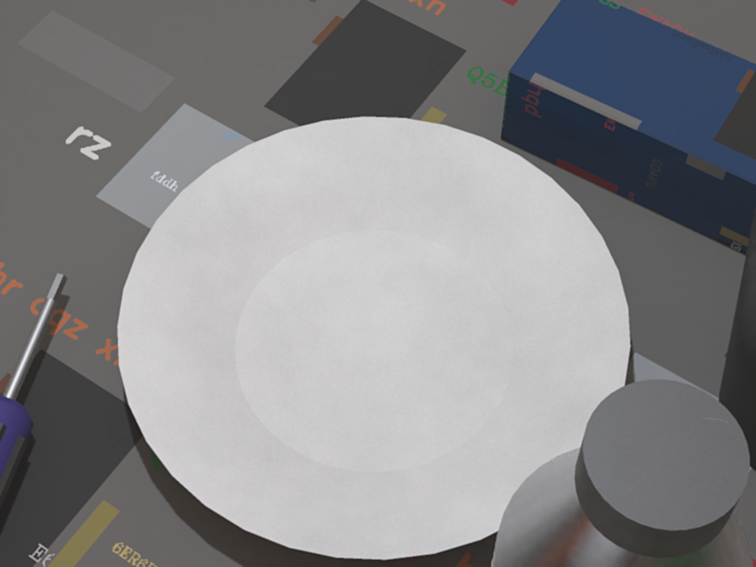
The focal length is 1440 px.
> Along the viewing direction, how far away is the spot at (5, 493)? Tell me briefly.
The camera is 16.9 inches from the spot at (5, 493).
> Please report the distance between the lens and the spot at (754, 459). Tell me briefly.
It's roughly 17.4 inches from the lens.
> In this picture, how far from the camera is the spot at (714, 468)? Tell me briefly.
10.2 inches from the camera.
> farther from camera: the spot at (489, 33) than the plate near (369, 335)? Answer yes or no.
yes
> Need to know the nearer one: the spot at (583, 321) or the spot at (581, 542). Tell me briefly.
The spot at (581, 542) is nearer.
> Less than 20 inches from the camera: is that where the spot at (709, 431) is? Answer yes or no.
yes
